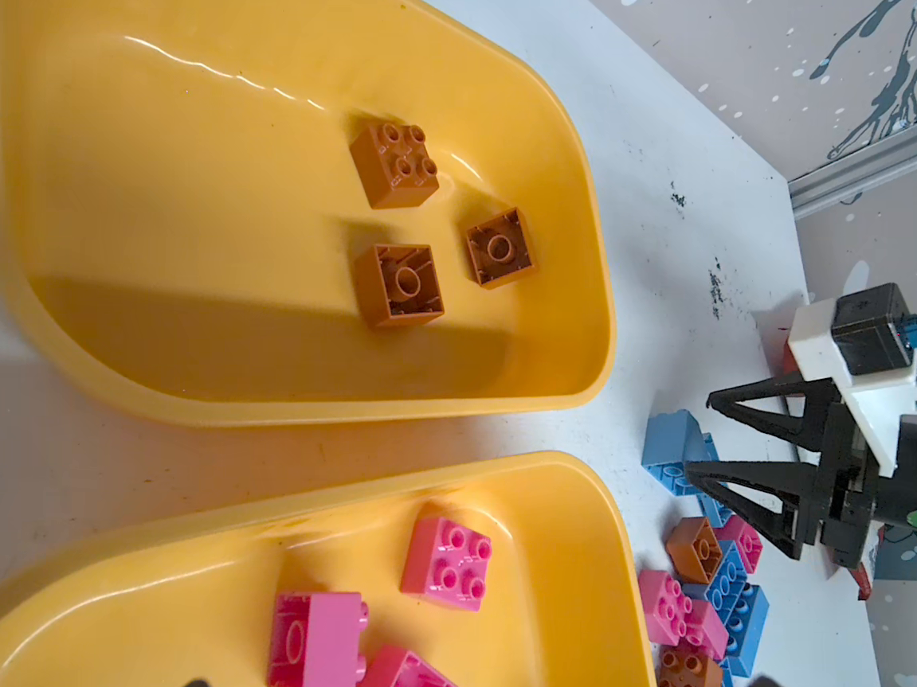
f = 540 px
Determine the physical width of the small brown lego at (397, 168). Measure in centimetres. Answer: 3.6 cm.
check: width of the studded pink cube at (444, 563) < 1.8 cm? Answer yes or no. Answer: No.
